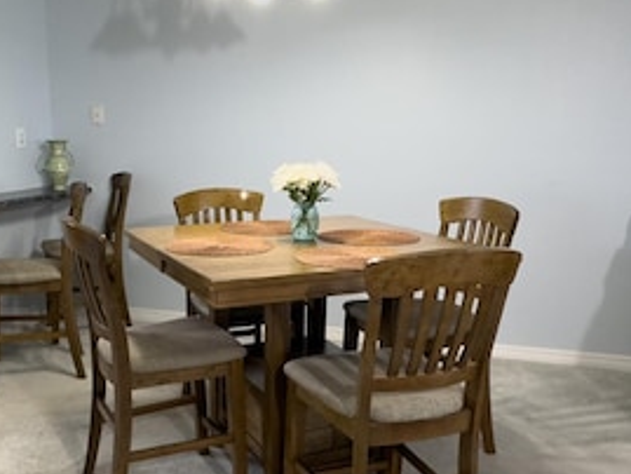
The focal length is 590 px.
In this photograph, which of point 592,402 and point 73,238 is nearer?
point 73,238

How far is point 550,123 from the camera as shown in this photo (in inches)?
119

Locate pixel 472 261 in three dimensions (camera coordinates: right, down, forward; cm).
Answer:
(38, 5, 149)

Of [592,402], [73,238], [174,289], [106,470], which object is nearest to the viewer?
[73,238]

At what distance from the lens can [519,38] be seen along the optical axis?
2.96 meters

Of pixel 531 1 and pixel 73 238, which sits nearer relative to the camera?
pixel 73 238

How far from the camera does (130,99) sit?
348cm

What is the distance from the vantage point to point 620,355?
3.20 meters

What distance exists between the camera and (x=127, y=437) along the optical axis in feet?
6.07

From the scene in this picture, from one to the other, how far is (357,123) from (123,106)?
1.45 metres

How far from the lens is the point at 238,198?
2847 mm

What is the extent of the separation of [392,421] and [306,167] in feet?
3.14

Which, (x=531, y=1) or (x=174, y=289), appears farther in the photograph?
(x=174, y=289)

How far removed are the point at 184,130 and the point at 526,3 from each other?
201cm

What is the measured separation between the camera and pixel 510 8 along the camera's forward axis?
293 cm

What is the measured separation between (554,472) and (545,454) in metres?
0.12

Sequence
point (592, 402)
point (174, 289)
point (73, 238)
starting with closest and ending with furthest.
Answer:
point (73, 238) → point (592, 402) → point (174, 289)

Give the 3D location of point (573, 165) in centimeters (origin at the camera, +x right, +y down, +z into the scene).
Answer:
(129, -39, 305)

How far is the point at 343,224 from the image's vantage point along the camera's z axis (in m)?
2.76

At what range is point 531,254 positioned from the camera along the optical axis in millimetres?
3192

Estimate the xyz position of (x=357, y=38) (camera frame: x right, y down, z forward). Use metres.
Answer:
(0.22, -1.10, 3.12)

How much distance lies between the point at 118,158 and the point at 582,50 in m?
2.68

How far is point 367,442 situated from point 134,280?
2523 millimetres
